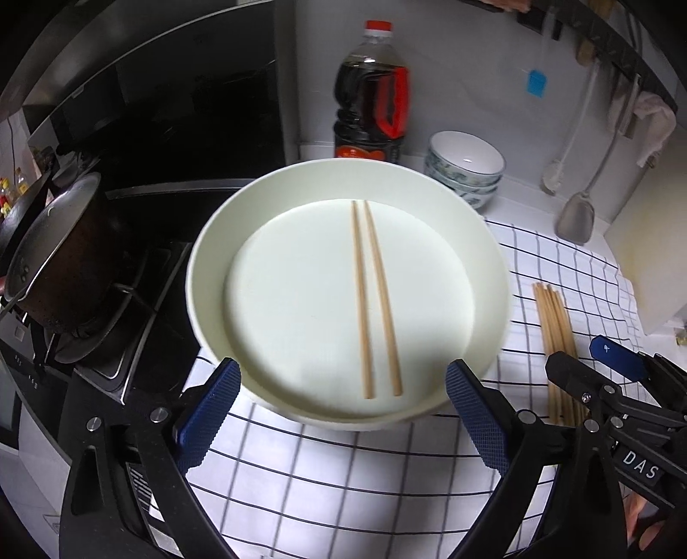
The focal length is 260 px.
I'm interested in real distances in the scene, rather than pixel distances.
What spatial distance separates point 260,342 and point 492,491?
0.871 feet

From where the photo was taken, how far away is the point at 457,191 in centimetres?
31.7

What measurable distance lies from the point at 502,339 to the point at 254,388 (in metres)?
0.187

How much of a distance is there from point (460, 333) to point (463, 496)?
6.29 inches

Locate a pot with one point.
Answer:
(60,253)

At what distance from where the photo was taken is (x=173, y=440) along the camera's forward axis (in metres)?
0.056

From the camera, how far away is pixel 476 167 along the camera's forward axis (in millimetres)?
324

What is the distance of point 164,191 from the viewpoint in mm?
404

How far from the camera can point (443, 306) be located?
0.820 ft

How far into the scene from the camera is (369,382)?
0.207 meters

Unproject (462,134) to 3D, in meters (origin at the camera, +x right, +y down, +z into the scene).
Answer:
(0.185, -0.237, 0.330)

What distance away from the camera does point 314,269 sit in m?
0.269

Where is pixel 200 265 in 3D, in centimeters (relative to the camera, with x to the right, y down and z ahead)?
(-12.8, -2.0, 21.3)

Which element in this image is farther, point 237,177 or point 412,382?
point 237,177

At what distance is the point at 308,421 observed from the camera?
0.453 feet

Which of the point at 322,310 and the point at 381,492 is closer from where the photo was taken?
the point at 381,492

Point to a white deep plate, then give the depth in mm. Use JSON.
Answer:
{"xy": [485, 258], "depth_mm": 240}

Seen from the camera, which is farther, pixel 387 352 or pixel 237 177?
pixel 237 177

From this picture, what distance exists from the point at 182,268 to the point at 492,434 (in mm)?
355
